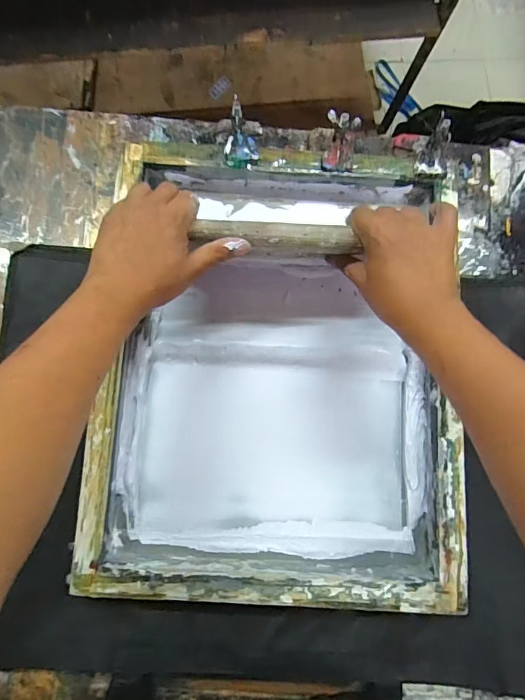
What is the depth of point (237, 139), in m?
0.464
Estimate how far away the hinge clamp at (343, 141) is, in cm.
48.6
